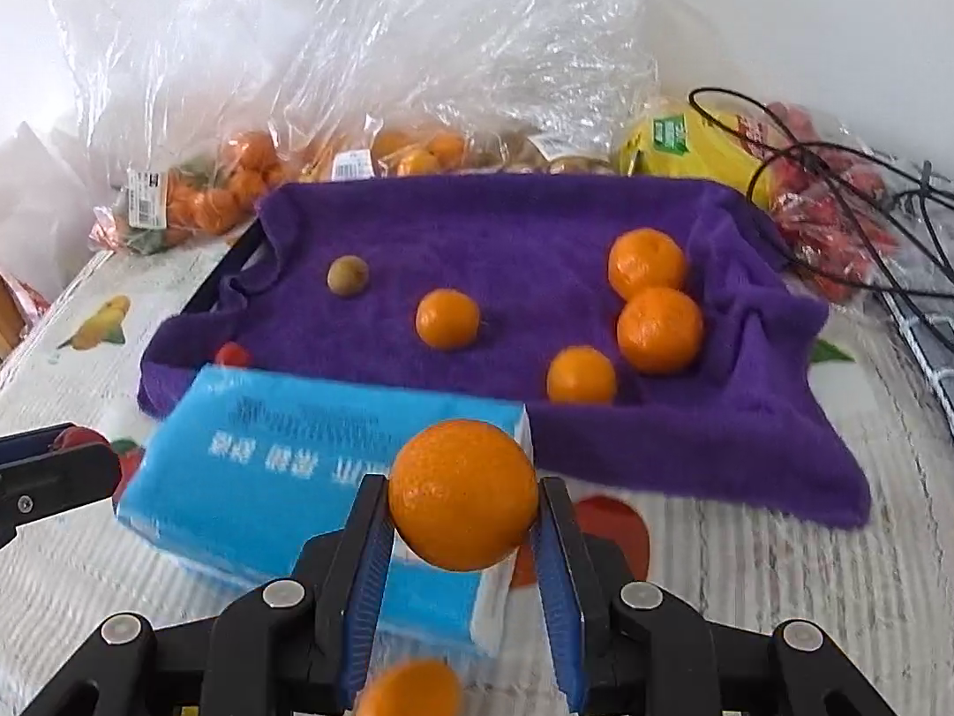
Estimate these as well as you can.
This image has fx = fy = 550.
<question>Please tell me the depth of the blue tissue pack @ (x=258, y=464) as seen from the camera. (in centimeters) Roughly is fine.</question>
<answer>19 centimeters</answer>
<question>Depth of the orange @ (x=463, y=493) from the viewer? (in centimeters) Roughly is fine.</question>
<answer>10 centimeters</answer>
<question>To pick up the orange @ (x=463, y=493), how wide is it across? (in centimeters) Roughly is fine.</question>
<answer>3 centimeters</answer>
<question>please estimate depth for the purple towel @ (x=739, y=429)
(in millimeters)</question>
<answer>198 millimeters</answer>
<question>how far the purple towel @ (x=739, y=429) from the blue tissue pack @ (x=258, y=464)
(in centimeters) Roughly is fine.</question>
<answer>19 centimeters</answer>
